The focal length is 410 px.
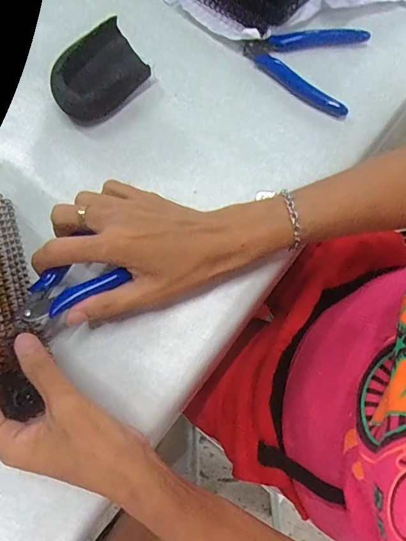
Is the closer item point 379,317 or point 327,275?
point 379,317

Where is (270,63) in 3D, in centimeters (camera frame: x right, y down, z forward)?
(6.1, -18.7, 36.5)

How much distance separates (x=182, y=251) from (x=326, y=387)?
0.651 ft

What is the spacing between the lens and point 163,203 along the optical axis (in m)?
0.310

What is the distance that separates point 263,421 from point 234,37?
39.1 centimetres

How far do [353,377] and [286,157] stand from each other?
199 mm

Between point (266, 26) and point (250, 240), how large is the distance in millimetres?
208

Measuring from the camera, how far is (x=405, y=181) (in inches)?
11.45

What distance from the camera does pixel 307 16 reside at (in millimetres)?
372

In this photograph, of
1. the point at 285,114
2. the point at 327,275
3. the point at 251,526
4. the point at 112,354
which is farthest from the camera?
the point at 327,275

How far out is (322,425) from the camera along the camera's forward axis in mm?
372

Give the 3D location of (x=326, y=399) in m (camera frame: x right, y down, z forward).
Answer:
(0.113, 0.119, 0.372)

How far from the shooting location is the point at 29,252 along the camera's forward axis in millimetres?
344

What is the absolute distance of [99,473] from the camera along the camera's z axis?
0.249m

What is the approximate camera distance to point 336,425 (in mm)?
354

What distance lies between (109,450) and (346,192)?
0.779ft

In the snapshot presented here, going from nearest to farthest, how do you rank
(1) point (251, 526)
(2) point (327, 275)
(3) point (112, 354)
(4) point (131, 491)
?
(4) point (131, 491), (1) point (251, 526), (3) point (112, 354), (2) point (327, 275)

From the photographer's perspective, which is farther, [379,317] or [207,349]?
[379,317]

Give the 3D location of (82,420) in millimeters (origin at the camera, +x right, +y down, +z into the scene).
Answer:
(-75, 93, 252)

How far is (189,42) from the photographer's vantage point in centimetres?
37.8

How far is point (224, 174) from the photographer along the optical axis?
0.351m

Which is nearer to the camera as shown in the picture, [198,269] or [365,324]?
[198,269]

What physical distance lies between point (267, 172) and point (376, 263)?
199 mm
